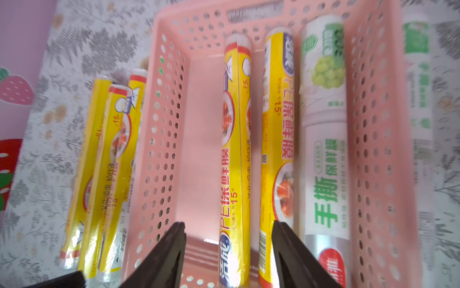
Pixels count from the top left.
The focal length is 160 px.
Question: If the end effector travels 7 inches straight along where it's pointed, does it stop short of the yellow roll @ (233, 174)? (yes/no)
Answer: No.

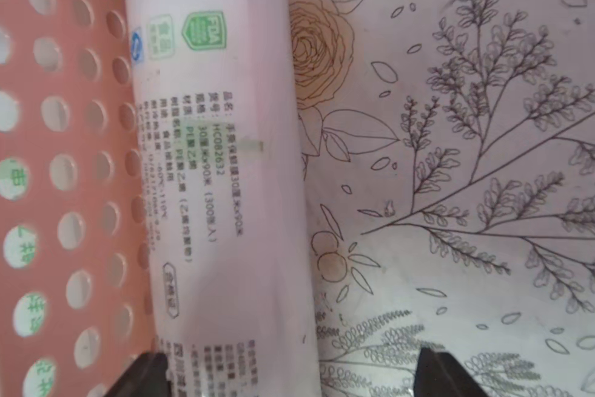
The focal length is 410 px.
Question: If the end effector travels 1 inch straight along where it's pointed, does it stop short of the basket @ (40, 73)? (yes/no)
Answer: Yes.

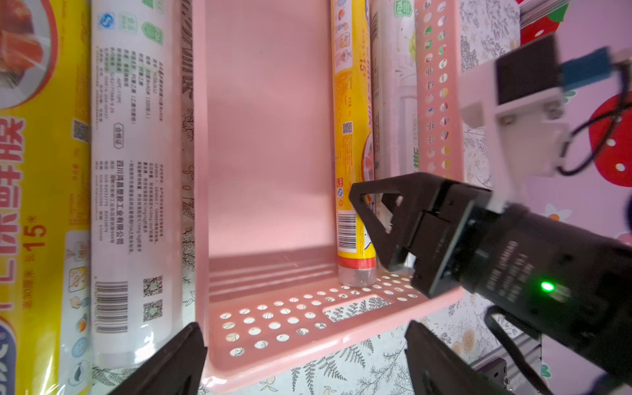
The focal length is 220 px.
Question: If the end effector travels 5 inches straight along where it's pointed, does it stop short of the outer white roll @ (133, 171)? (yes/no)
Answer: No.

